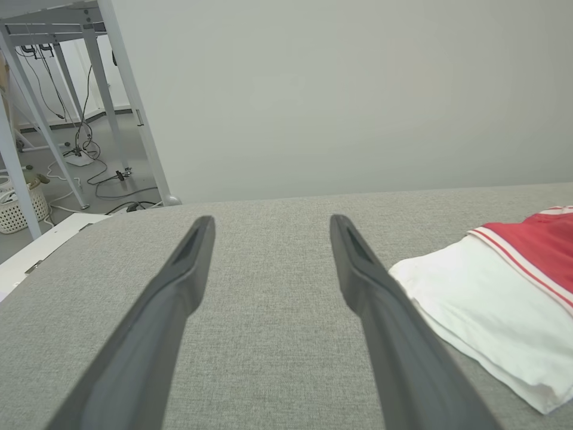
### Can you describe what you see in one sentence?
My two gripper fingers are over a grey fabric-like surface, with a red and white cloth item on the right and a pale panel behind.

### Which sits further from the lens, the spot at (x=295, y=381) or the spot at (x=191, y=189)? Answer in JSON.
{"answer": "spot at (x=191, y=189)"}

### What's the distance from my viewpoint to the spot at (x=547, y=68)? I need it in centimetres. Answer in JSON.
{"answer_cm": 48.9}

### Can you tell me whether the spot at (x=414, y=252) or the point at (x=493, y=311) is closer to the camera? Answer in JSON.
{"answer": "point at (x=493, y=311)"}

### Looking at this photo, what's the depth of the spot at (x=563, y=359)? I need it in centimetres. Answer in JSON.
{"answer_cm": 19.1}

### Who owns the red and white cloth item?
I can't tell from a photo.

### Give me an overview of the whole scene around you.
A grey, fabric-like surface fills most of the view, with a red and white piece of cloth lying on its right side and a plain pale panel standing behind it. In the background on the left there are metal legs, loose cables on the floor and a light-coloured basket. My two gripper fingers reach in from the bottom of the view.

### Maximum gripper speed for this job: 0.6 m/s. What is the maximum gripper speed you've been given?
The maximum gripper speed is 0.6 m/s.

